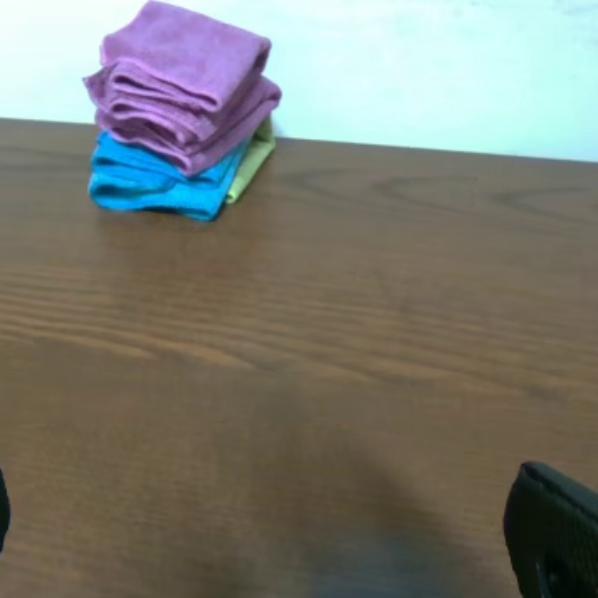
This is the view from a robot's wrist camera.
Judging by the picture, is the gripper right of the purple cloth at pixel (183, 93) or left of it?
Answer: Right
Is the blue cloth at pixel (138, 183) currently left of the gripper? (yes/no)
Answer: Yes
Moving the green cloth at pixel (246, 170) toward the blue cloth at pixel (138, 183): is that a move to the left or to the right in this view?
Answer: Left
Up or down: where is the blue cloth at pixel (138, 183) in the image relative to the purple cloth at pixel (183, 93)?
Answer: Down
